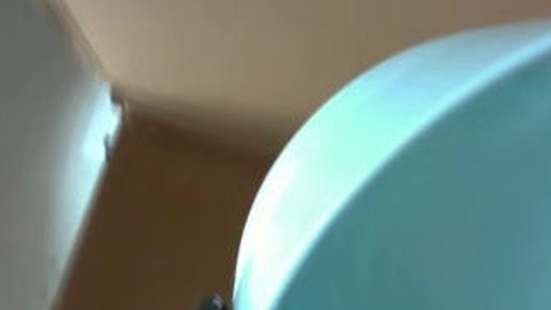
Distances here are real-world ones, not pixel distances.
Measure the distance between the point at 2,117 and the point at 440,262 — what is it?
8.760 ft

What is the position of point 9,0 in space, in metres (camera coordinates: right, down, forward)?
(-1.255, -0.724, 2.476)

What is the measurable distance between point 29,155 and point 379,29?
2.228 m

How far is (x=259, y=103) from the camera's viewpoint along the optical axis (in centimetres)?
104.8

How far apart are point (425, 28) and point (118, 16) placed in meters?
0.446

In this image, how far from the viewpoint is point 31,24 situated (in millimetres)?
2524

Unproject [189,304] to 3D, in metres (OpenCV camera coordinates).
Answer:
(-0.175, 0.296, 1.124)

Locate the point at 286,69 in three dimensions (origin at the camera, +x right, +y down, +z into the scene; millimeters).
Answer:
(16, -135, 872)

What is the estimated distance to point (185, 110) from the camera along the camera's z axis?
46.70 inches

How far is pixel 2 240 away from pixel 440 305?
2685 mm

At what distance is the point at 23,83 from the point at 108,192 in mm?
1641

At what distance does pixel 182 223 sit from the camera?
1159 mm

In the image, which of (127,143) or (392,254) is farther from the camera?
(127,143)

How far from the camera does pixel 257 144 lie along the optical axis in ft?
3.941

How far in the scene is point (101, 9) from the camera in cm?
80.2

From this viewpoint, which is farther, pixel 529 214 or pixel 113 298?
pixel 113 298

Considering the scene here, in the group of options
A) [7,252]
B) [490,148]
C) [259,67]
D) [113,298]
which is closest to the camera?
[490,148]

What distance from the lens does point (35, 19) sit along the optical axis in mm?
2524

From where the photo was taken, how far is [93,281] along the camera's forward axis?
1114 millimetres

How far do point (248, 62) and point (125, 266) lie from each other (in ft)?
1.712

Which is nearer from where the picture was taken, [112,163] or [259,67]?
[259,67]

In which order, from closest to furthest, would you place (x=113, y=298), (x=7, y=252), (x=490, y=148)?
(x=490, y=148)
(x=113, y=298)
(x=7, y=252)

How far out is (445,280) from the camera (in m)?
0.149
